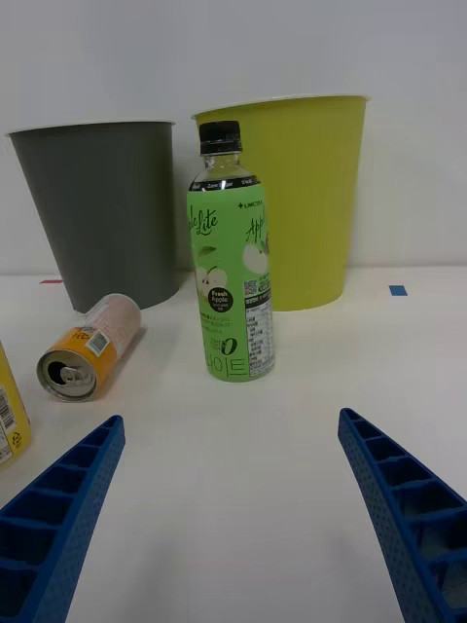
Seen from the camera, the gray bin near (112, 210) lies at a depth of 44.7 centimetres.
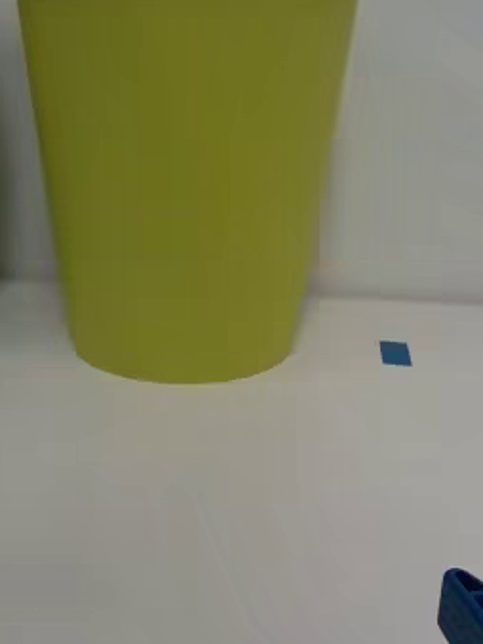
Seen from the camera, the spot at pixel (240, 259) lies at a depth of 43.3 centimetres.
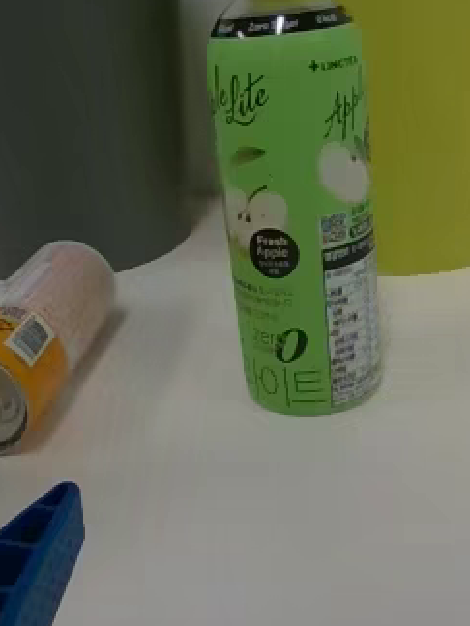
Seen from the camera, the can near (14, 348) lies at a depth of 33.1 centimetres.
